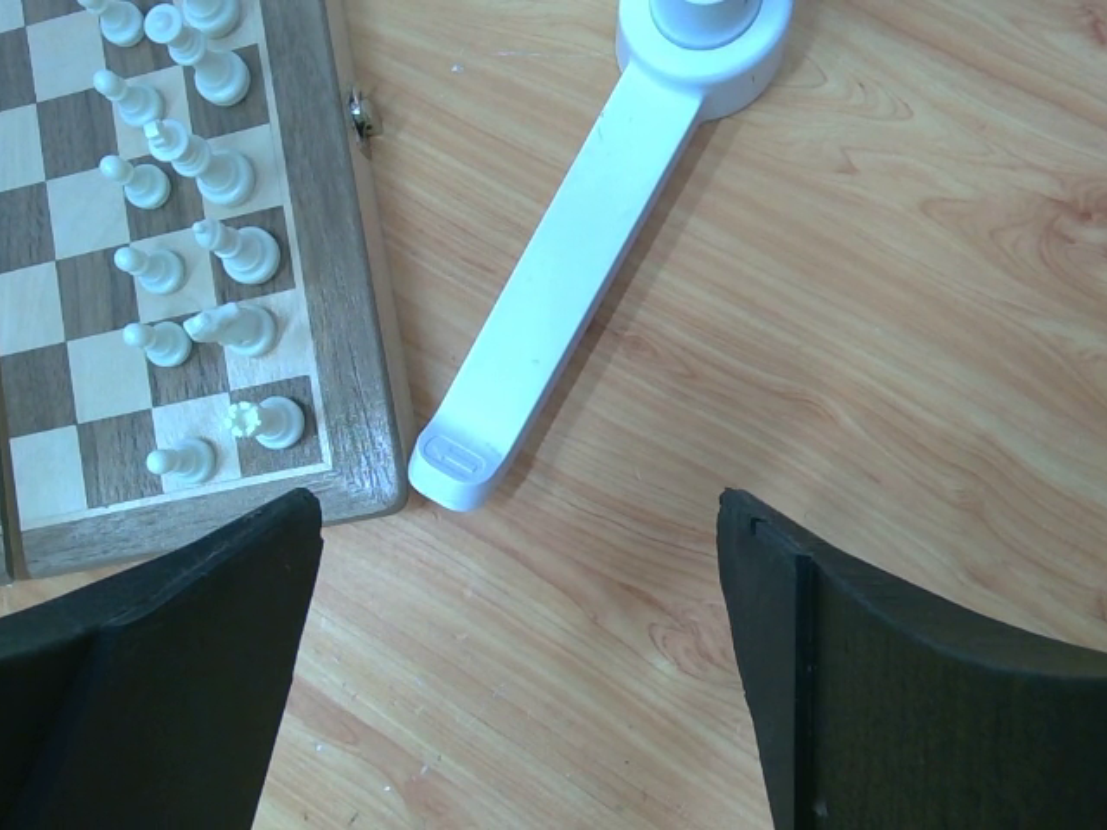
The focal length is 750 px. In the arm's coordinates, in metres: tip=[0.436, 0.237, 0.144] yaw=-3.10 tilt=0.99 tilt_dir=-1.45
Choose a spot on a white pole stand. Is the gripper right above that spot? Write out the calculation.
White pole stand: pixel (697, 47)
Going straight down, the gripper lands at: (572, 505)
Offset right in the picture ≈ 0.045 m
Offset up in the picture ≈ 0.148 m
Picture right, in the arm's axes = (cos(yaw), sin(yaw)) = (cos(-3.10), sin(-3.10)) = (-0.999, -0.042)
Picture up, in the arm's axes = (-sin(yaw), cos(yaw)) = (0.042, -0.999)
Move = offset right · picture right + offset up · picture up = 0.045 · (-0.999, -0.042) + 0.148 · (0.042, -0.999) = (-0.039, -0.150) m
Goal = tip + move = (0.436, 0.237) + (-0.039, -0.150) = (0.397, 0.087) m
Distance to move = √((-0.039)² + (-0.150)²) = 0.155 m
Lined up (within 0.02 m)? 0.155 ≥ 0.02, so no
